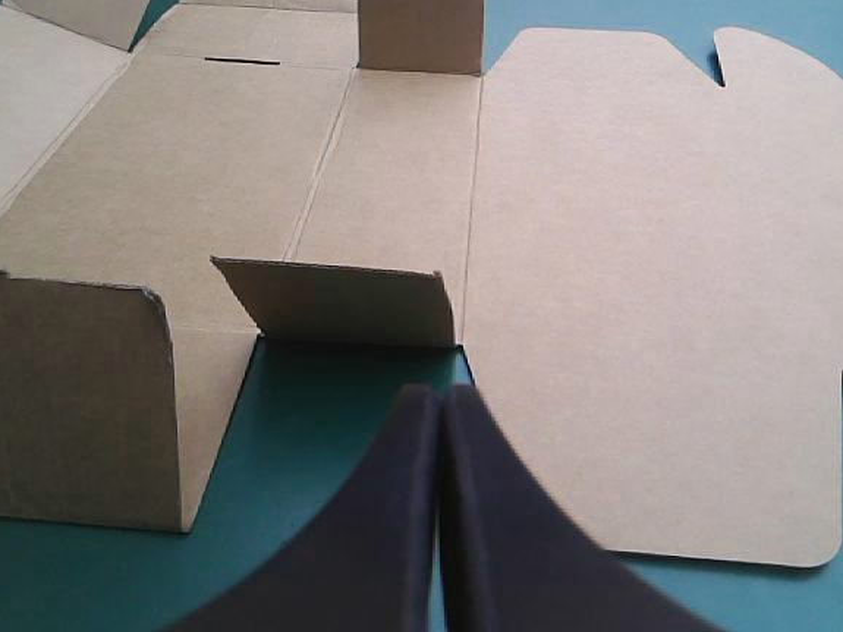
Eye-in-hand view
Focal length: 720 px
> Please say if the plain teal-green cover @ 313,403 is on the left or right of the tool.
Left.
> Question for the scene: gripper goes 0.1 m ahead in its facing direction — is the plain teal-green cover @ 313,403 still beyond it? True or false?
True.
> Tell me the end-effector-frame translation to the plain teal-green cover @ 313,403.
Left by 0.055 m, down by 0.107 m and forward by 0.175 m.
